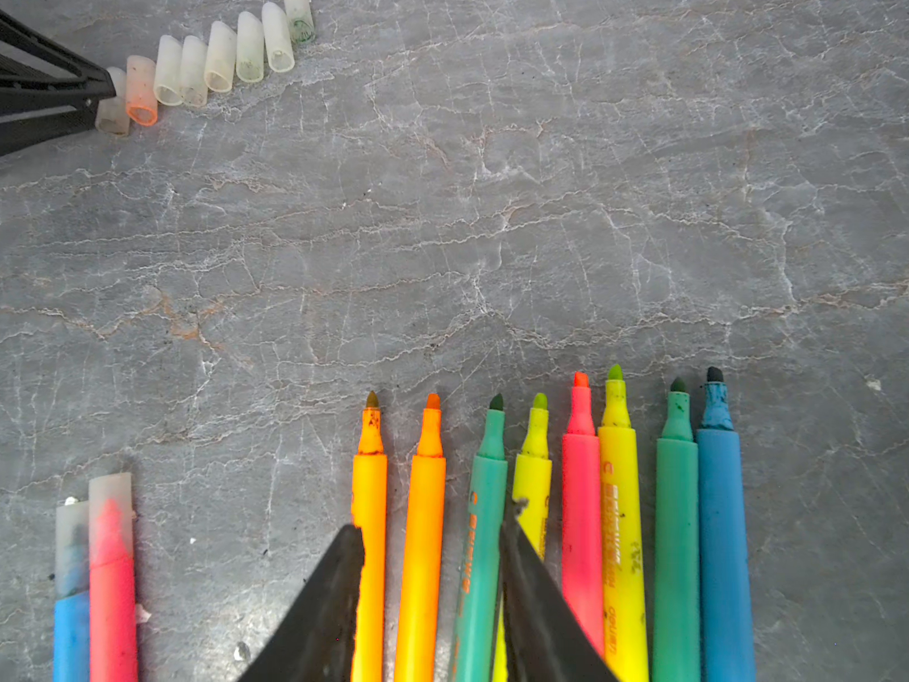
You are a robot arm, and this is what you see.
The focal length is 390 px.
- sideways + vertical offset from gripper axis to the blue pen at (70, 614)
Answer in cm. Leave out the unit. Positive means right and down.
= [-14.7, +8.5]
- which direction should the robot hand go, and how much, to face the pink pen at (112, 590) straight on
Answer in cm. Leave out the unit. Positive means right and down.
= [-13.1, +7.8]
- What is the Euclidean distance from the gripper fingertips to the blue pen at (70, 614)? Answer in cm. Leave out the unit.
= 17.3
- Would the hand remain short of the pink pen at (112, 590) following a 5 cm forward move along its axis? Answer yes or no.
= No
